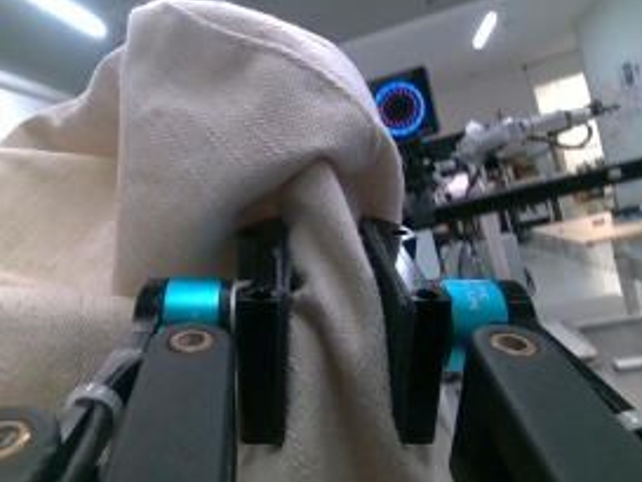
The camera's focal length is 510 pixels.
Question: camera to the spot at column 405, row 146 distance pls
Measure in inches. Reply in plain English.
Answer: It's 38.0 inches away.

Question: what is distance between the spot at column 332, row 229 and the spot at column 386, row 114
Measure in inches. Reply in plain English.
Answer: Approximately 34.8 inches.

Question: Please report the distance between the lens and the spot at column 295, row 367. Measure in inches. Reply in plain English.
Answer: 3.6 inches, roughly.

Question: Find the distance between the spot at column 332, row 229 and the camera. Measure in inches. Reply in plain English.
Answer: Approximately 4.0 inches.

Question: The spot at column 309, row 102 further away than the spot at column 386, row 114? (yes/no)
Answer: no

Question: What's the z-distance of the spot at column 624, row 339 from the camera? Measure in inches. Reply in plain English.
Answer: Around 107.4 inches.

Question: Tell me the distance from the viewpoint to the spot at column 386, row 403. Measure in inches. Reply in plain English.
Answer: Maybe 3.6 inches.

